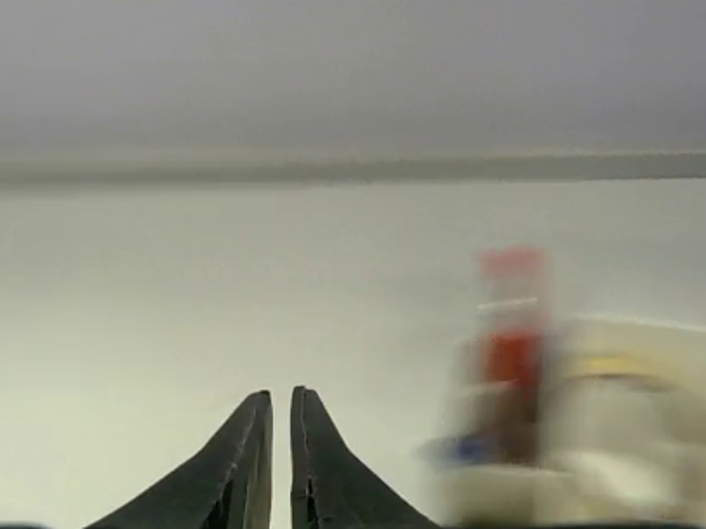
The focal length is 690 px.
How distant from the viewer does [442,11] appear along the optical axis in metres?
0.488

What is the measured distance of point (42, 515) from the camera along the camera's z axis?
40.6 centimetres

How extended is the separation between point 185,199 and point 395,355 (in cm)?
22.3

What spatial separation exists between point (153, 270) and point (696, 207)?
39.4cm

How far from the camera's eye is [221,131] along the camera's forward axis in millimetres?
607

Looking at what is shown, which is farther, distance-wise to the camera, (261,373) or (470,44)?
(470,44)

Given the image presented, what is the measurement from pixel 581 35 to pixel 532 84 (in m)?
0.049

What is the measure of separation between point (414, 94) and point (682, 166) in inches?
8.14

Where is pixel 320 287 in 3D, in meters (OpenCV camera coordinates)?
(-0.023, 0.017, 0.490)

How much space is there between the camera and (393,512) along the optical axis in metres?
0.084

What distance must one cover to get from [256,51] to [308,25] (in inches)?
1.94

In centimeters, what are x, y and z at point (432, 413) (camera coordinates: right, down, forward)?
(4.9, 9.3, 42.6)

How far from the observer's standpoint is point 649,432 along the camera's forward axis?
0.352 metres

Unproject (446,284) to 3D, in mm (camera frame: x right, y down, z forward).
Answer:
(63, 14, 481)

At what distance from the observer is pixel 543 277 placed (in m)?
0.478

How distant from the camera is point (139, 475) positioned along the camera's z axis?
417mm

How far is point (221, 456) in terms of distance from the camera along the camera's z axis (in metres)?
0.103

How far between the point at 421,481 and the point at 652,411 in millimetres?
132

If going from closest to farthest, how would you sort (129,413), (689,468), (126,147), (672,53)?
(689,468)
(129,413)
(672,53)
(126,147)

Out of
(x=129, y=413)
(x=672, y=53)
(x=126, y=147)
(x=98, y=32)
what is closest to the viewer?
(x=129, y=413)

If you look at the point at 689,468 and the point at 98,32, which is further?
the point at 98,32

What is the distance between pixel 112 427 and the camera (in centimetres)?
43.9
